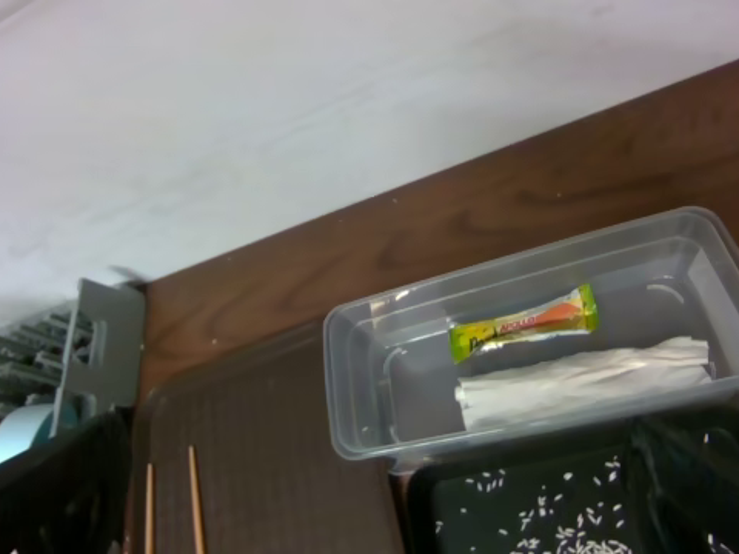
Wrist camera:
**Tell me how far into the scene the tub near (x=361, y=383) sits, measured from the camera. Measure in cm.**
It's about 46.2cm away.

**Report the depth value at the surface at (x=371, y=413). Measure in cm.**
Roughly 46.6cm.

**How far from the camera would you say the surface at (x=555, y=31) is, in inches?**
18.0in, roughly.

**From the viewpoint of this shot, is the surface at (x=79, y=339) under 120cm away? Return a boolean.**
True

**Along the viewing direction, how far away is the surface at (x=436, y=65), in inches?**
18.6in from the camera.

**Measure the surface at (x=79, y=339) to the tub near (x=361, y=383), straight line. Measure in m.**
approx 0.364m

